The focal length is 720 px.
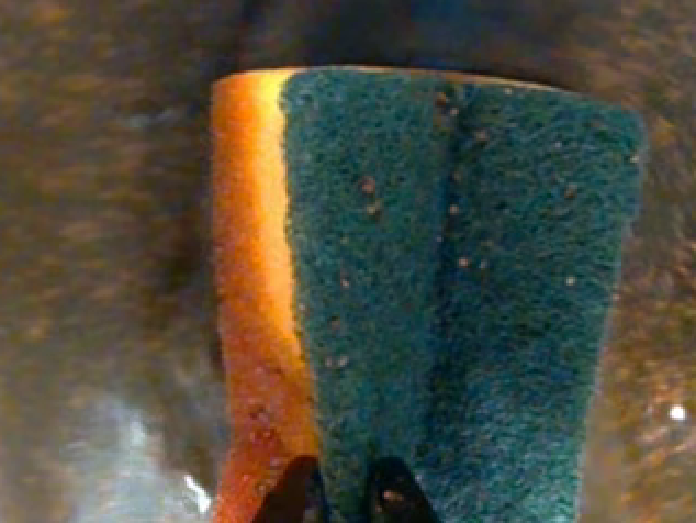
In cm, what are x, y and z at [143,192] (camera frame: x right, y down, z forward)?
(-3.4, -1.2, 12.0)

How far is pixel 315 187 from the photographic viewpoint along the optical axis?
89 millimetres

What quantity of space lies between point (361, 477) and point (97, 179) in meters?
0.066

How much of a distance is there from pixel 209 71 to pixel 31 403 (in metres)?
0.065

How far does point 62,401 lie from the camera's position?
0.125 m

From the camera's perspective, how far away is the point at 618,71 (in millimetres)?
118

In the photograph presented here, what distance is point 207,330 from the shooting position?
123 mm

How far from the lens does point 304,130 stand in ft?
0.292

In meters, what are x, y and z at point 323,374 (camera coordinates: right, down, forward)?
(-0.003, 0.014, 0.090)

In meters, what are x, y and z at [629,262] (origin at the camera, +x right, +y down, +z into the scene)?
(0.048, 0.000, 0.121)

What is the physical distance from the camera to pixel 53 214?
0.394 feet

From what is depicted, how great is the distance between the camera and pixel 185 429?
0.411 feet

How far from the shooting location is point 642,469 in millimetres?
127

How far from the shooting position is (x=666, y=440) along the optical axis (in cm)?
12.7

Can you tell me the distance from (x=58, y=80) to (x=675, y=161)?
0.104m

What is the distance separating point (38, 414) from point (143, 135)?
0.172 ft
